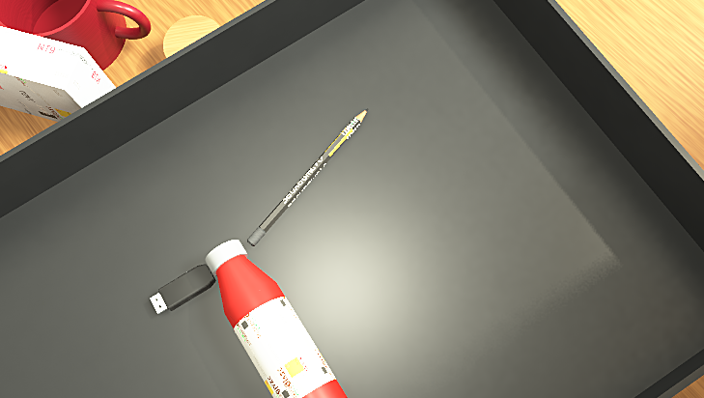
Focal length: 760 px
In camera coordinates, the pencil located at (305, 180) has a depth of 24.2 inches.
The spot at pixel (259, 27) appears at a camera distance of 24.1 inches.
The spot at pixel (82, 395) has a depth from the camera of 22.9 inches.
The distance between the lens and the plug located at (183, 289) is 23.3 inches.
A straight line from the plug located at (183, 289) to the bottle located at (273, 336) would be 3.7 inches long.
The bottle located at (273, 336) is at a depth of 21.3 inches.
